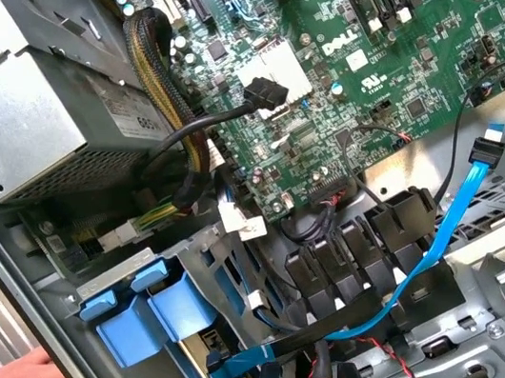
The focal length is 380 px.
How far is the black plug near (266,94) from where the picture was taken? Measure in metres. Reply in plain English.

The distance between the lens and the black plug near (266,94) is 0.235 m.

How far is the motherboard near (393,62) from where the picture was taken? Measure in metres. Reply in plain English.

The distance between the lens and the motherboard near (393,62) is 0.283 m.

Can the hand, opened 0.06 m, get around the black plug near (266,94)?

Yes.

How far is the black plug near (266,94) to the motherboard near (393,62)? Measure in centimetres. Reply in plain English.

The black plug near (266,94) and the motherboard near (393,62) sit about 11.4 cm from each other.

